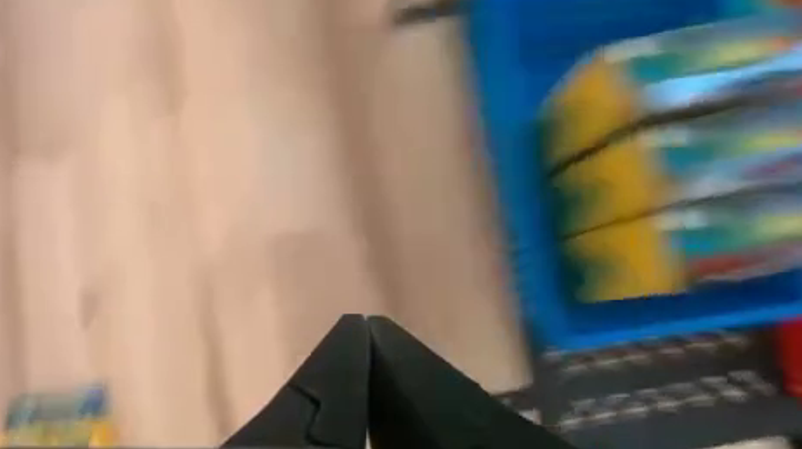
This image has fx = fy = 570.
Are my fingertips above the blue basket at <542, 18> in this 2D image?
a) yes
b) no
b)

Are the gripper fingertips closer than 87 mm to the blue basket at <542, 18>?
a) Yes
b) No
b)

